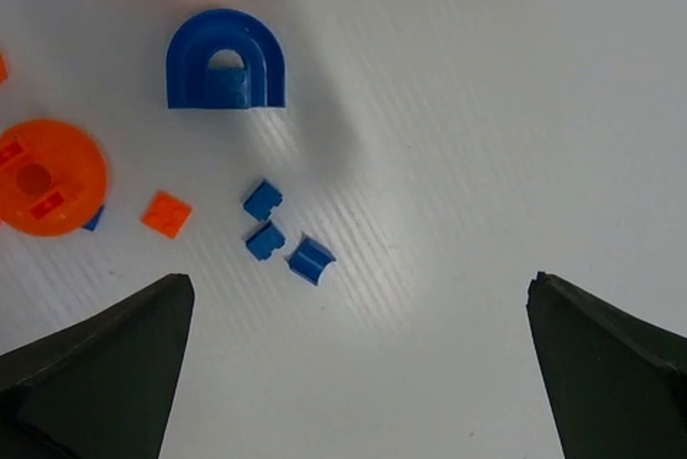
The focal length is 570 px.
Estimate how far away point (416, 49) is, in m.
0.259
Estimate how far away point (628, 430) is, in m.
0.093
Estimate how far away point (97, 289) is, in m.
0.249
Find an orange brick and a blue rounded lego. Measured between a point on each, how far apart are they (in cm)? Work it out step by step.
Orange brick: at (166, 216), depth ≈ 24.8 cm
Blue rounded lego: at (255, 85), depth ≈ 23.6 cm
Offset across the image ≈ 6.9 cm
Depth offset = 24.8 - 23.6 = 1.2 cm
Straight-line distance = √(offset across the image² + depth offset²) = √(6.9² + 1.2²) = 7.0 cm
